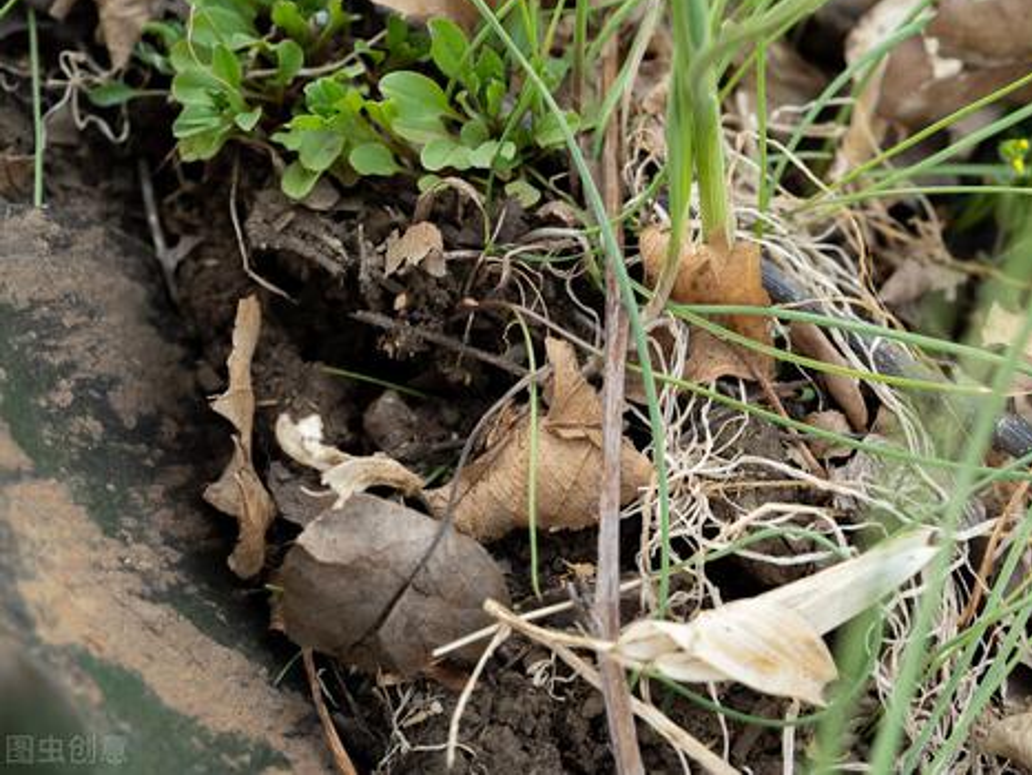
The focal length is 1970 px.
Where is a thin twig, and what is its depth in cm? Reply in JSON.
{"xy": [437, 339], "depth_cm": 32.5}
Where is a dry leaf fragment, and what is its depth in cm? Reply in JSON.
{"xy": [778, 625], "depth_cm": 28.5}
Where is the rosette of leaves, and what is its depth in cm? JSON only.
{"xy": [342, 80], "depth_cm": 34.5}
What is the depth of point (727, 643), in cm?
28.0
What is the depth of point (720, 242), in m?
0.320
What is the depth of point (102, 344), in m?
0.329
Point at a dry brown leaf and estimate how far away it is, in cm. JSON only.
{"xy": [240, 463], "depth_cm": 31.6}
